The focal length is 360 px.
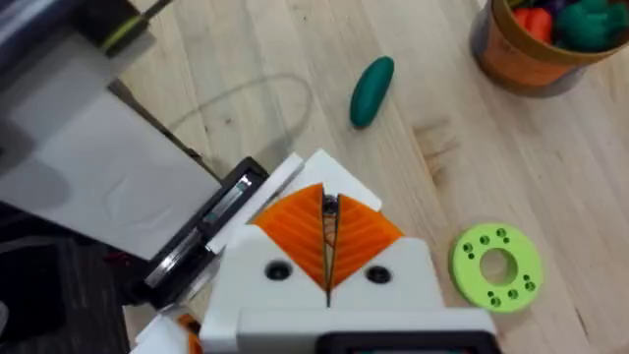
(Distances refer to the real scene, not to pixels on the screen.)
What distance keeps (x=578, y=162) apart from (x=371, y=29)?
28.5 centimetres

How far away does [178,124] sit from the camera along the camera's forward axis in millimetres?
421

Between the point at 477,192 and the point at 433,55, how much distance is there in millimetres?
172

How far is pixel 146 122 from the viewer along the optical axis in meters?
0.159

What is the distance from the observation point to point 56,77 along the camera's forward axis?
0.124 meters

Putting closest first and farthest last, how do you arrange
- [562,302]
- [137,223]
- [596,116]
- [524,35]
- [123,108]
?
[123,108], [137,223], [524,35], [562,302], [596,116]

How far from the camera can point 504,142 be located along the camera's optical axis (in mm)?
413

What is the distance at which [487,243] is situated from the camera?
373 mm

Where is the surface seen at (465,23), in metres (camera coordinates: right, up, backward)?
(0.183, 0.186, -0.447)

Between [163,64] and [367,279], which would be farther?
[163,64]

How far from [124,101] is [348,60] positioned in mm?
327

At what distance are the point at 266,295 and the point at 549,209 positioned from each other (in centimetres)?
38.8

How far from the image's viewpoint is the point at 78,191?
14.9 centimetres

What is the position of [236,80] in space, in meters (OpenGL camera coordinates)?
(-0.099, 0.111, -0.432)

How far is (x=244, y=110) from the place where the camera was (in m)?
0.424

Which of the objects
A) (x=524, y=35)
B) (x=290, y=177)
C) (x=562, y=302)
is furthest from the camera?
(x=562, y=302)

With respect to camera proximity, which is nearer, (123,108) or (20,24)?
(20,24)

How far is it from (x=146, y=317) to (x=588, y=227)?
1.579 feet

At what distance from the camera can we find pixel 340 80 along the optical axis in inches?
16.97

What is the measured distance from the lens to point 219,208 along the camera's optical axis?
0.200 metres

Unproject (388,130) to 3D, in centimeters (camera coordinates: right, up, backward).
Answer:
(8.1, 4.9, -41.7)

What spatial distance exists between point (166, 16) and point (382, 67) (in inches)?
10.98

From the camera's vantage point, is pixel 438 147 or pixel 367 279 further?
pixel 438 147
